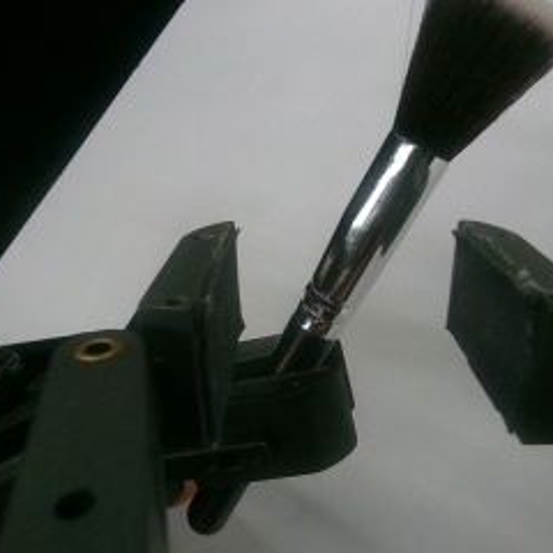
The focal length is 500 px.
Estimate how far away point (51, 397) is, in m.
0.064
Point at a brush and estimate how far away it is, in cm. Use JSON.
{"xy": [491, 42], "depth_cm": 8.0}
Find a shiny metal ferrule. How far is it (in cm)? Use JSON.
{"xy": [404, 173], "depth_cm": 9.7}
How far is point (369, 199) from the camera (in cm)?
10.0
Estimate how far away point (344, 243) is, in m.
0.104
